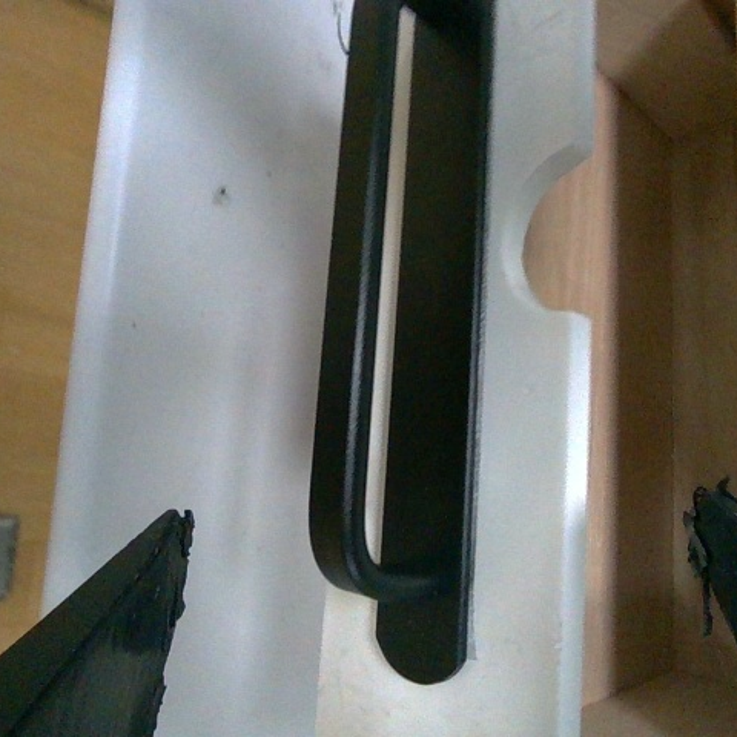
- From the tips of the fingers, how far forward along the approach axis is the drawer at pixel (x=209, y=306)? Roughly is fine.
- 20 cm
- L/R offset to the drawer at pixel (x=209, y=306) from the tips? Roughly is fine.
- left: 8 cm
